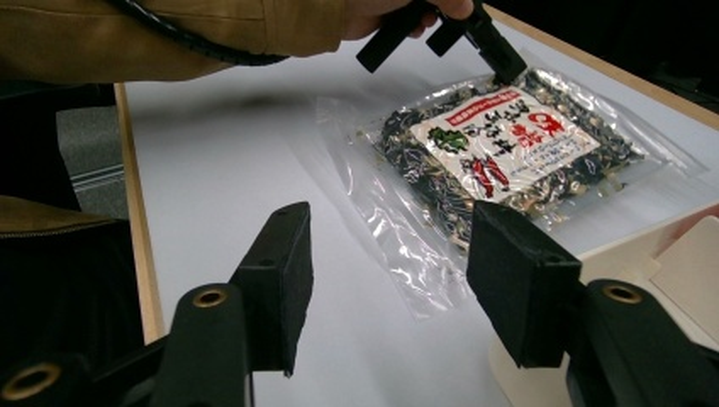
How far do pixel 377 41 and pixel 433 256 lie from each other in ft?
0.694

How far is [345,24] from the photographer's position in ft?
1.041

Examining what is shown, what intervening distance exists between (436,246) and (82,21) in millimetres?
297

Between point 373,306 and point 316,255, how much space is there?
0.178ft

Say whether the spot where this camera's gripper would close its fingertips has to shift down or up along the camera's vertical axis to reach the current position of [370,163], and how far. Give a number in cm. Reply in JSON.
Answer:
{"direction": "up", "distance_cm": 4.1}

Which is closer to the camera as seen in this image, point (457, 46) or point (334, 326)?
point (334, 326)

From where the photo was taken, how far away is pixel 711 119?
398 millimetres

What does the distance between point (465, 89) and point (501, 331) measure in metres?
0.325

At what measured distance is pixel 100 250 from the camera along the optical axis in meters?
0.351

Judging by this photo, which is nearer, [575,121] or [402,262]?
[402,262]

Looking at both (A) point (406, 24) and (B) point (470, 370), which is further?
(A) point (406, 24)

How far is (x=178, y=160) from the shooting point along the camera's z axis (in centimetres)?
32.4

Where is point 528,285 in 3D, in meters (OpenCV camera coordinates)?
(0.034, 0.016, 0.073)

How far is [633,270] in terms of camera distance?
0.748ft

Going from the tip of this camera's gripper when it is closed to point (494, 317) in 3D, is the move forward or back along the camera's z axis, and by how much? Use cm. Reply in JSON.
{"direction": "back", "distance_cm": 2.5}

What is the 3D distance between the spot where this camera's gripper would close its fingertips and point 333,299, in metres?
0.133

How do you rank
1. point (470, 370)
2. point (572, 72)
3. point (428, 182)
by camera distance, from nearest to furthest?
point (470, 370), point (428, 182), point (572, 72)

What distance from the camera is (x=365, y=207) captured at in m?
0.284

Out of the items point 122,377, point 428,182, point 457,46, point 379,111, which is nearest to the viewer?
point 122,377

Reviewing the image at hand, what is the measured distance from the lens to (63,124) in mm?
1471

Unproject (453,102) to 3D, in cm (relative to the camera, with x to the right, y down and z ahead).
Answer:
(9.0, -9.6, 35.1)

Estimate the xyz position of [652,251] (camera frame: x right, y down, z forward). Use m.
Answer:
(0.177, 0.029, 0.220)

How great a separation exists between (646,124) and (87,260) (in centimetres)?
55.2

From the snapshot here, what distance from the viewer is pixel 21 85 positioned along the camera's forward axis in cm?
36.1

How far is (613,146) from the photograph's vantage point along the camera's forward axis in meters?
0.318

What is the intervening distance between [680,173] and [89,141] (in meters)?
1.716

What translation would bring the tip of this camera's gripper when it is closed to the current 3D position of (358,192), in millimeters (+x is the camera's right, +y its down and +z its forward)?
(-9, -15, 183)
